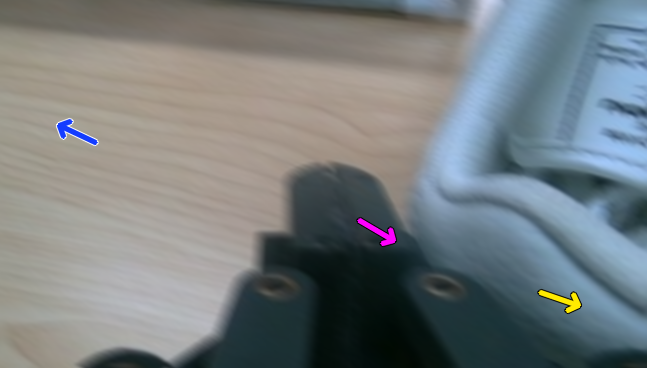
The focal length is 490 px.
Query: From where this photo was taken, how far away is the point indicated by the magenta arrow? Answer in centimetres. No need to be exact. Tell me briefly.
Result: Its depth is about 8 centimeters.
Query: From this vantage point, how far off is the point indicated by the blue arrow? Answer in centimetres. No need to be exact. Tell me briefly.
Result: Roughly 24 centimeters.
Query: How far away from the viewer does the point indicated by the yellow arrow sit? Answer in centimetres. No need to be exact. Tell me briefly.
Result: It's about 8 centimeters away.
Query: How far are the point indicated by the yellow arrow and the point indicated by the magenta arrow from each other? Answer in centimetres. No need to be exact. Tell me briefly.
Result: Close to 3 centimeters.
